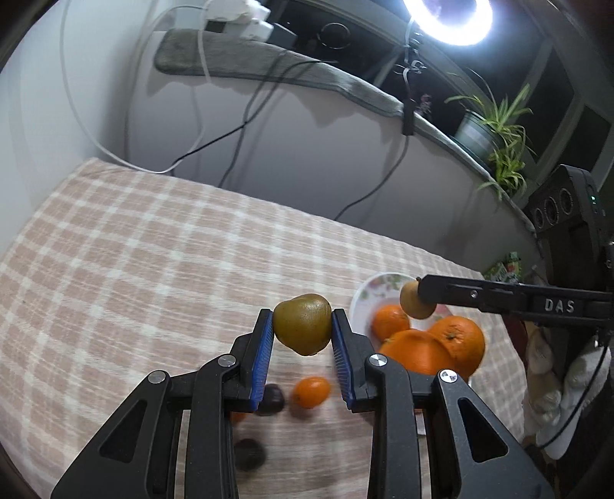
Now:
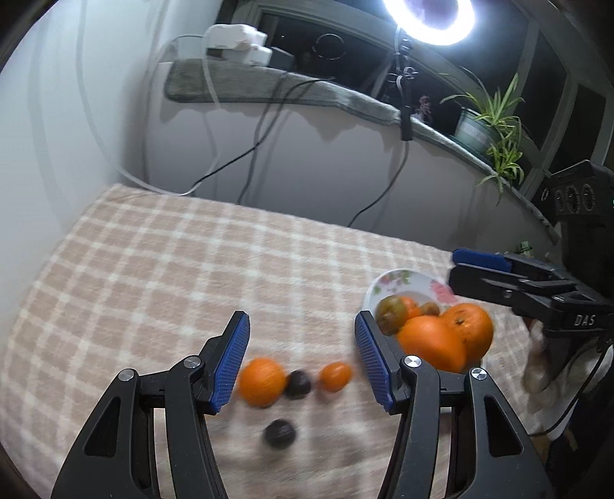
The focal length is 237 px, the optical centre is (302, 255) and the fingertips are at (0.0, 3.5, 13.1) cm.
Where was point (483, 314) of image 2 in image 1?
[476, 329]
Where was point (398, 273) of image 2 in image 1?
[388, 277]
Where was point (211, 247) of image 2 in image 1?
[183, 232]
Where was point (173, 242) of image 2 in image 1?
[143, 224]
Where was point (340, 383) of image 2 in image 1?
[318, 399]
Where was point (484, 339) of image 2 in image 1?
[476, 356]
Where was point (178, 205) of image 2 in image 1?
[153, 184]
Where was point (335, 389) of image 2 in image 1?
[311, 406]
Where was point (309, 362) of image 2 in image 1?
[282, 374]
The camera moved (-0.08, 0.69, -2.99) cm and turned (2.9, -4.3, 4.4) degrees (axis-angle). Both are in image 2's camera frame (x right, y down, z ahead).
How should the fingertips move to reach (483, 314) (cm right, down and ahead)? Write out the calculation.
Same point in image 1: (476, 329)
Lens distortion: large, but it has little effect on this depth
Corrected for the turn = (476, 329) rotated by (-2.9, 4.3, -4.4) degrees = (515, 332)
Parallax in x = 515 − 483 = 32 px
Pixels from centre = 515 − 302 = 213 px
Depth = (focal length × move right − pixels from centre × move ahead) / parallax = (237 × (-0.08) − 213 × (-2.99)) / 32 = (-18.96 − (-636.87)) / 32 = 617.91 / 32 = 19.3 cm
Right of the camera ≈ 19.3 cm
Down from the camera ≈ 6.3 cm
From the fingertips = (right, down, depth) − fingertips = (19.3, 6.3, 19.3) − (0.0, 3.5, 13.1) = (19.3, 2.8, 6.2) cm
Between the fingers? no
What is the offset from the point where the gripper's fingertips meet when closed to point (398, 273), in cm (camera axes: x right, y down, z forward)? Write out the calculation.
Same point in image 1: (388, 277)
Lens distortion: too large to triangulate
Depth ≈ 26.6 cm
Right of the camera ≈ 11.4 cm
Down from the camera ≈ 2.1 cm
From the fingertips = (right, down, depth) − fingertips = (11.4, 2.1, 26.6) − (0.0, 3.5, 13.1) = (11.4, -1.4, 13.5) cm
Between the fingers? no
